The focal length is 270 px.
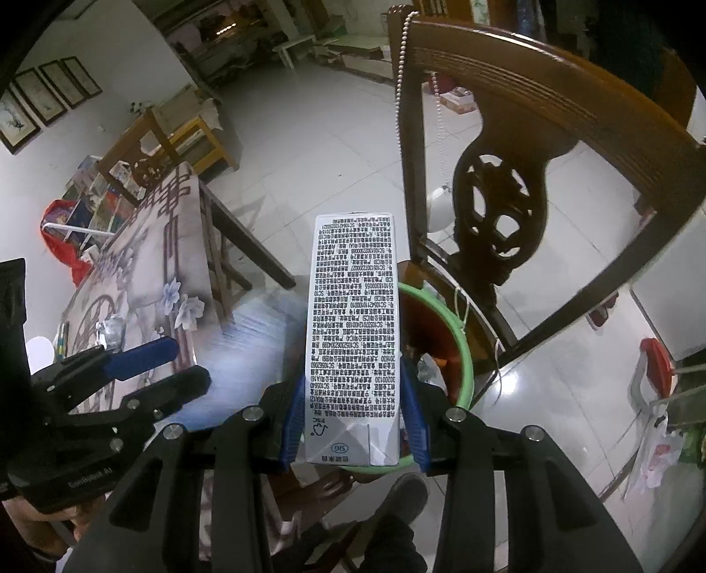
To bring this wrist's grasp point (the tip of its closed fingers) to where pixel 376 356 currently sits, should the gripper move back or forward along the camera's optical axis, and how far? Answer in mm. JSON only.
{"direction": "back", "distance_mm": 28}

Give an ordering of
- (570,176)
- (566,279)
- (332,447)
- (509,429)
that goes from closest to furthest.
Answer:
(332,447), (509,429), (566,279), (570,176)

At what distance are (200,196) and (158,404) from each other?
1.918 ft

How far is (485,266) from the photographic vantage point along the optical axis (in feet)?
1.35

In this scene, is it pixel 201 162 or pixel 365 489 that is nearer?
pixel 365 489

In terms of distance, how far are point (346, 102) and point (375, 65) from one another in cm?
51.9

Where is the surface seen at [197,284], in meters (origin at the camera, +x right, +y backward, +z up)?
(-0.242, -0.372, 0.020)

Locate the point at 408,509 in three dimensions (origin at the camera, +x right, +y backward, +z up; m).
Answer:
(0.180, -0.670, -0.693)

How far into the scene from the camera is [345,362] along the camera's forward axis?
4.00 inches

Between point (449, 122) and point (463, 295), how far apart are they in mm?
1495

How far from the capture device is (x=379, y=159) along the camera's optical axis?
143.4 centimetres

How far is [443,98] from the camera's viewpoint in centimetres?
150.0

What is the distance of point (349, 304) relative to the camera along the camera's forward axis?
0.357ft

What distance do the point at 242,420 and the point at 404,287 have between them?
0.30 m

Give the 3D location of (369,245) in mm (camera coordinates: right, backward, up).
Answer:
(7, -115, 22)

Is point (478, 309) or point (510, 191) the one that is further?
point (478, 309)

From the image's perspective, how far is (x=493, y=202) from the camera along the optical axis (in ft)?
1.04

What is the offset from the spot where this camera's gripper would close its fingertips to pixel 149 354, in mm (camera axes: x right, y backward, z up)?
(-140, -15, -3)

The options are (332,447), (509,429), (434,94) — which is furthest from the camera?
(434,94)

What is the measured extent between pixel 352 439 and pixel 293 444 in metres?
0.03

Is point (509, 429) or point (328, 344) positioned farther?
point (509, 429)

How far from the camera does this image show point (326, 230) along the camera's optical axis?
0.12 metres

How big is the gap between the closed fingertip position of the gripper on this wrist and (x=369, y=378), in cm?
3.1

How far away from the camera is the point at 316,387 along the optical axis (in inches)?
3.95

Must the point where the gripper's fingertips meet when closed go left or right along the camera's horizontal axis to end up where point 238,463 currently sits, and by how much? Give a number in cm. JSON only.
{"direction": "left", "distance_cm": 3.0}

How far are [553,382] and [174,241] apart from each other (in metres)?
1.19

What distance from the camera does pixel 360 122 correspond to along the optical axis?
167.5 cm
